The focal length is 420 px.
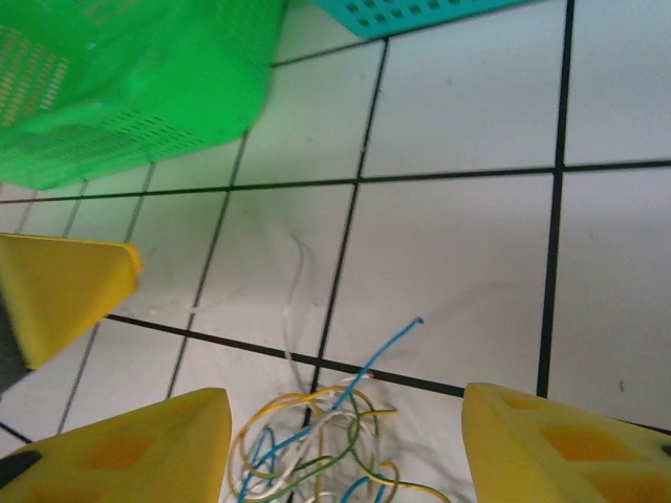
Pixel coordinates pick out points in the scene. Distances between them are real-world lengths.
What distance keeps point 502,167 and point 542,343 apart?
8.2 cm

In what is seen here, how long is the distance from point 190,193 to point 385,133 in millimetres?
154

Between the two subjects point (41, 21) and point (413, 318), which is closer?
point (413, 318)

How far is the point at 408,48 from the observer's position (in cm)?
24.4

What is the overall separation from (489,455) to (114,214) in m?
0.352

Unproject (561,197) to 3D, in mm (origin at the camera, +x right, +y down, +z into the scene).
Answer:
(96, -25, 174)

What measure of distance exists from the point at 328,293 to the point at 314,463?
8.1 centimetres

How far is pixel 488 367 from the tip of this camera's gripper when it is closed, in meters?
0.096

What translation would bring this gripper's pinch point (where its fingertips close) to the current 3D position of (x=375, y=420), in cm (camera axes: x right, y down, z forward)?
(1.6, 3.7, 8.7)

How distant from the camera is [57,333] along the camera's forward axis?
105mm

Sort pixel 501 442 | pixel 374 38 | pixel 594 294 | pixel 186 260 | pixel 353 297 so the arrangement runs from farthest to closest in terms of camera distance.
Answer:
pixel 186 260 → pixel 374 38 → pixel 353 297 → pixel 594 294 → pixel 501 442

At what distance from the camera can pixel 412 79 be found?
23.5cm

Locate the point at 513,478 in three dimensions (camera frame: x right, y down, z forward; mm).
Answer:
(30, 37, 68)

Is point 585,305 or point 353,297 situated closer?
point 585,305

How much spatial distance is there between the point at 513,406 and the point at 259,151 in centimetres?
24.1

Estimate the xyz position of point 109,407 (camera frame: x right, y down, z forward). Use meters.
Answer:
(-0.150, 0.100, 0.272)

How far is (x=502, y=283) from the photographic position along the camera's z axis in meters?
0.175

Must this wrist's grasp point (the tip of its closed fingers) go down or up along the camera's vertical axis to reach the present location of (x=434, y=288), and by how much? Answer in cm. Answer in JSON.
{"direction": "up", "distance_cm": 1.9}

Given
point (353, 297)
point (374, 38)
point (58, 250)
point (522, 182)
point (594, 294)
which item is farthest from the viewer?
point (374, 38)

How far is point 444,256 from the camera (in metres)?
0.192

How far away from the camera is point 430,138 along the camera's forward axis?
217mm

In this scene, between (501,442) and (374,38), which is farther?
(374,38)

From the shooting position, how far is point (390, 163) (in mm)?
224

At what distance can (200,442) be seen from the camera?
7.8 cm

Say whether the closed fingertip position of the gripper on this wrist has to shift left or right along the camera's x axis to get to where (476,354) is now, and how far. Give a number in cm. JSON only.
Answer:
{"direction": "right", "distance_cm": 5.6}

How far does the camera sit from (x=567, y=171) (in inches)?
6.95

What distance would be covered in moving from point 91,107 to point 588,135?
239 millimetres
